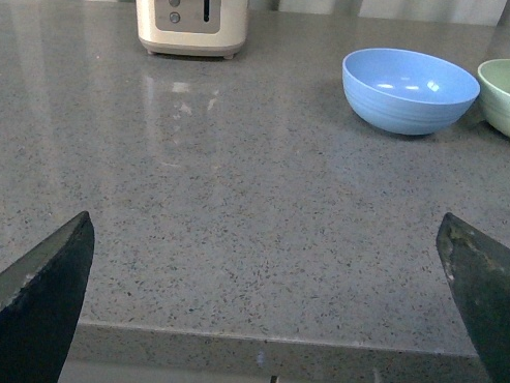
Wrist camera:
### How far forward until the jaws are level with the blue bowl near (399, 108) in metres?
0.261 meters

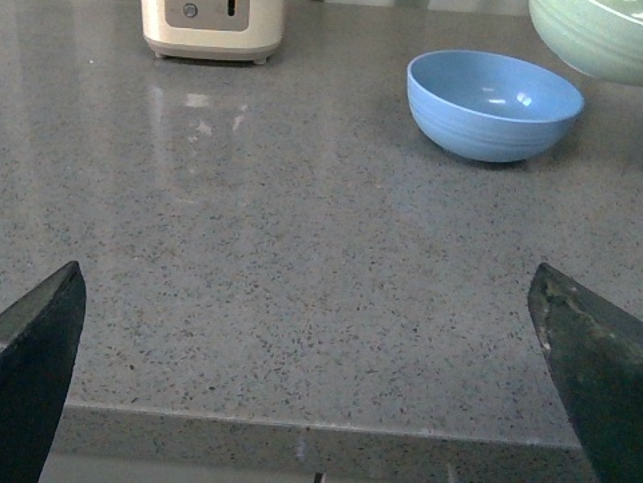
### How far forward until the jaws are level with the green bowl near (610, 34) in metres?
0.262 meters

